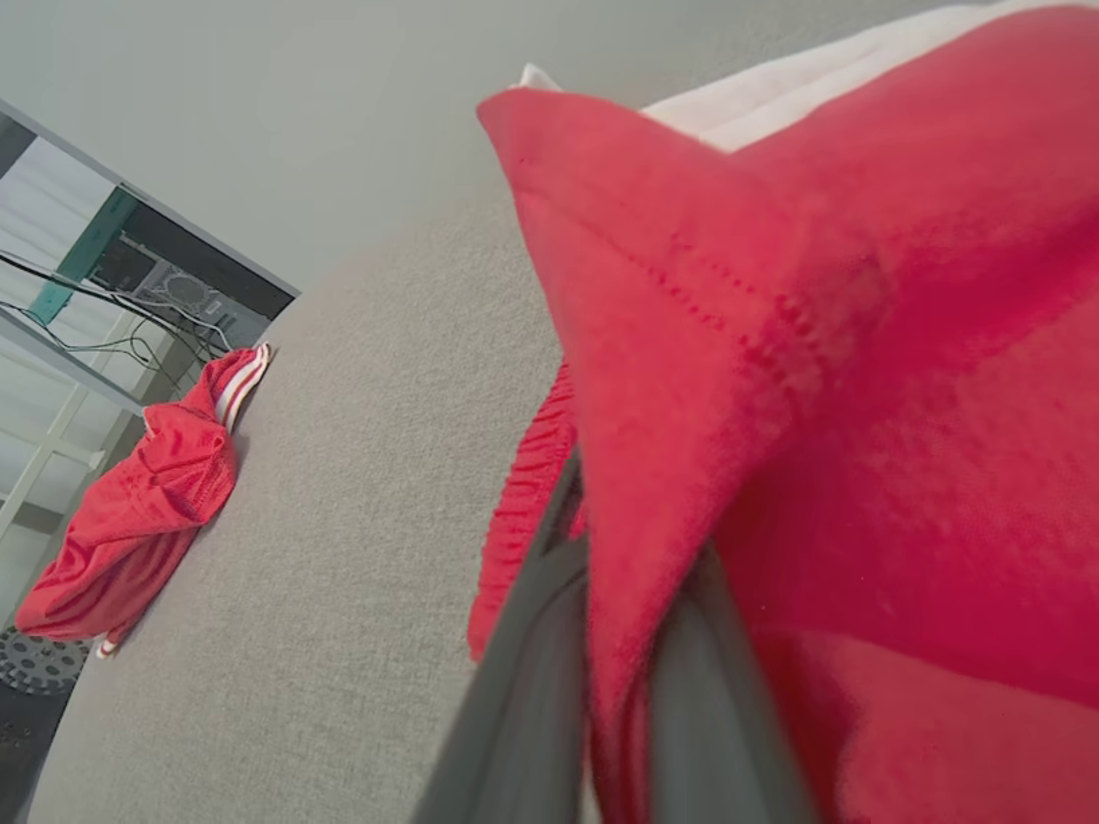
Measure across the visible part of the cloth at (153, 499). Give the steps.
Real size ≈ 21.6 cm
Opposite edges: (56, 638), (263, 345)
Size in pixels = √((263 − 56)² + (638 − 345)²) = 359 px
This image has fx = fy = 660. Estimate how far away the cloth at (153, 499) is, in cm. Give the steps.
Distance from the camera = focal length × real size ÷ size in pixels = 660 × 21.6 ÷ 359 = 39.7 cm
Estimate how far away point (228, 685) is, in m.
0.267
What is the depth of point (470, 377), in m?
0.252
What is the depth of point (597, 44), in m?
0.597
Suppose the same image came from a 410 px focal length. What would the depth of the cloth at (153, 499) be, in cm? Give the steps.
Distance from the camera = focal length × real size ÷ size in pixels = 410 × 21.6 ÷ 359 = 24.7 cm
